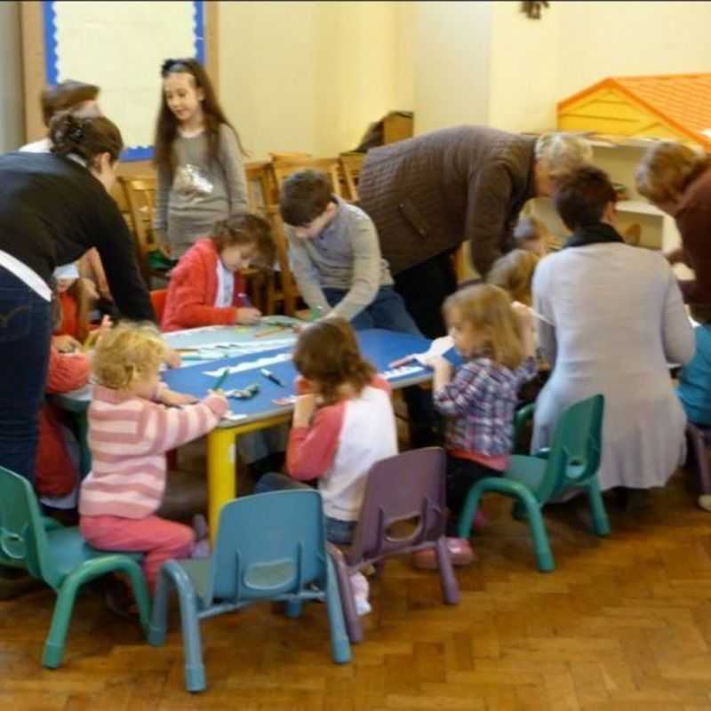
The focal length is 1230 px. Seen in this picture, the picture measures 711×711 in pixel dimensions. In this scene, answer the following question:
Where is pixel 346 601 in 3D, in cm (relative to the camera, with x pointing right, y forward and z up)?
(-2, 307, -61)

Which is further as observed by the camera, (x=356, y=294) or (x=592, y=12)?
(x=592, y=12)

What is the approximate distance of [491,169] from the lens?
401cm

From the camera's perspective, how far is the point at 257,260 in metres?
4.23

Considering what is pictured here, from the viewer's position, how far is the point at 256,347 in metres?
3.82

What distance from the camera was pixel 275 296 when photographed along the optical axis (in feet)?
18.6

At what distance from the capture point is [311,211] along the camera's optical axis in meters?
3.88

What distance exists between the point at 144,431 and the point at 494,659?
1021mm

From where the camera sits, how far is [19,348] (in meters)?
3.12

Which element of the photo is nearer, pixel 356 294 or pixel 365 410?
pixel 365 410

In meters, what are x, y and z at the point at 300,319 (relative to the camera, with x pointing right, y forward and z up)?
(-0.20, 4.47, 0.13)

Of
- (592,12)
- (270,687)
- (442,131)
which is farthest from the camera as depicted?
(592,12)

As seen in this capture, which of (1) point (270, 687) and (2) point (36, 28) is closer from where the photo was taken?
(1) point (270, 687)

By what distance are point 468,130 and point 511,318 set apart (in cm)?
99

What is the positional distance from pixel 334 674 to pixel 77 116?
1616mm

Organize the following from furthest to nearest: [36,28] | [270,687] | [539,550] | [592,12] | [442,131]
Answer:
1. [592,12]
2. [36,28]
3. [442,131]
4. [539,550]
5. [270,687]

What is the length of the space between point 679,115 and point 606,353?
212 centimetres

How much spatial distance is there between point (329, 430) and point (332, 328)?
0.26 metres

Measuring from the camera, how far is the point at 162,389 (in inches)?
127

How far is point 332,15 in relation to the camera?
7047mm

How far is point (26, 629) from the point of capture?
3170mm

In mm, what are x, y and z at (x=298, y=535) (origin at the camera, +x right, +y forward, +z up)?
(-134, 2887, -421)

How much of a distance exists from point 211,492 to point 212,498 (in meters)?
0.02
